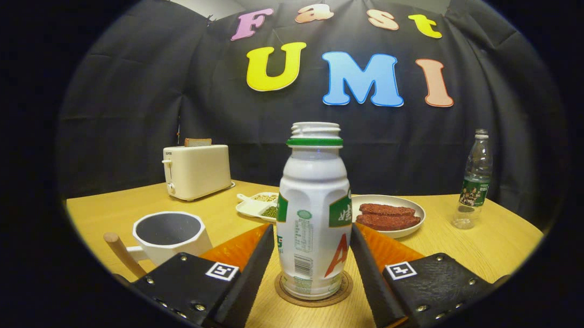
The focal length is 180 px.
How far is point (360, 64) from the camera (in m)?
0.607
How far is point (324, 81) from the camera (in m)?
0.639
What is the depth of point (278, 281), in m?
0.135
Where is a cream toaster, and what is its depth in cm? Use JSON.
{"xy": [197, 170], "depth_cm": 37.8}
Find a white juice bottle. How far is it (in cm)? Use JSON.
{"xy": [314, 214], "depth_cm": 9.9}
